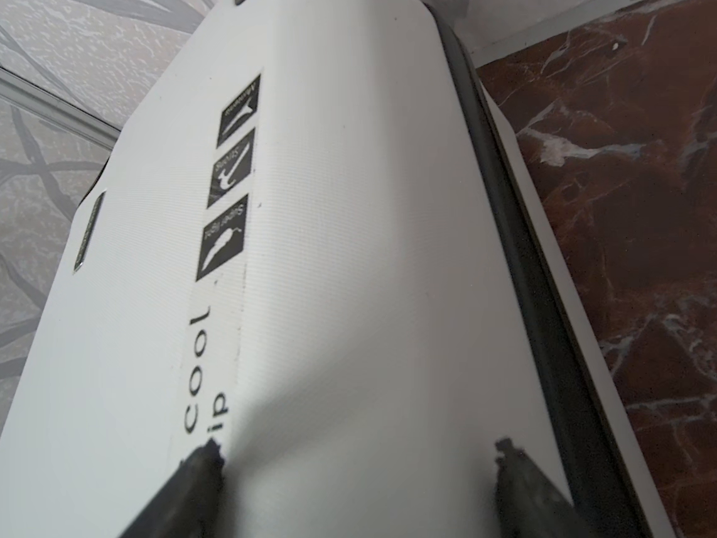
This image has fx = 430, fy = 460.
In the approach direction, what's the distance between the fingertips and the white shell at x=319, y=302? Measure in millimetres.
22mm
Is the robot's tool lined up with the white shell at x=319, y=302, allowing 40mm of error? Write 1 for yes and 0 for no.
1
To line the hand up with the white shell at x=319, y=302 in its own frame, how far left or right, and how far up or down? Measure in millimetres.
7mm to the left; 26mm up
